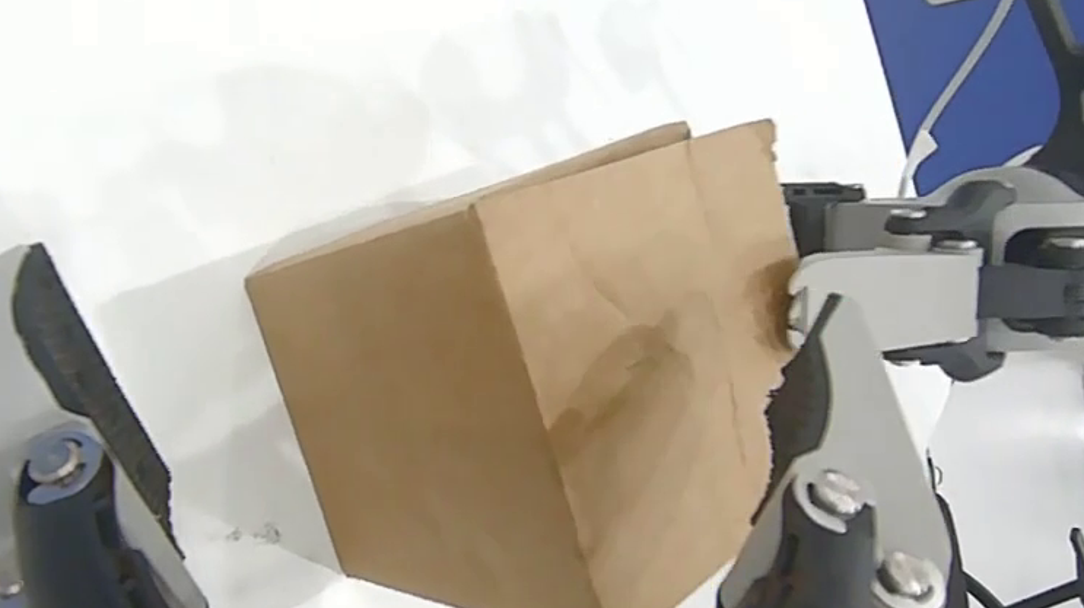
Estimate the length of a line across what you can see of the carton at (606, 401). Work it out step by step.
True span: about 11.5 cm
Opposite edges: (316, 498), (782, 343)
Apparent span = sqrt((782 - 316)^2 + (498 - 343)^2) = 491 px
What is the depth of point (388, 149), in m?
0.21
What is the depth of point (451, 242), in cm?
11.6
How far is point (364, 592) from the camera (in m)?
0.18
